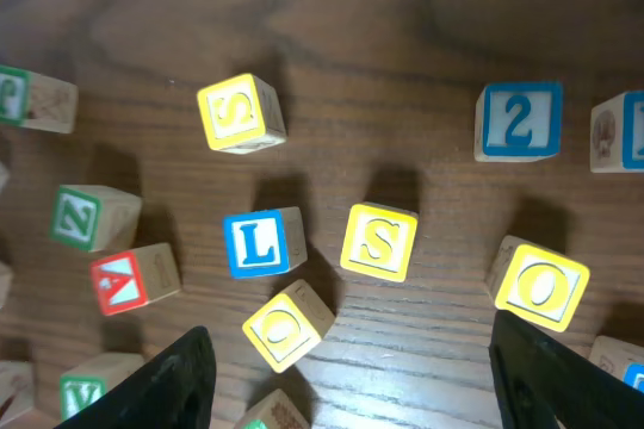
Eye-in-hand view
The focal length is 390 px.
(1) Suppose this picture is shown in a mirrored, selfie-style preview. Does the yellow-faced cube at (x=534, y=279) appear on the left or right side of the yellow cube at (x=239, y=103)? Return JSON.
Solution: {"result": "left"}
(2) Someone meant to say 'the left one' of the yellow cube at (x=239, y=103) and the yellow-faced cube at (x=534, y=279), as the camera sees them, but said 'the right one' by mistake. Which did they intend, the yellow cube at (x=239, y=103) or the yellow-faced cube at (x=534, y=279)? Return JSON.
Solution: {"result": "the yellow cube"}
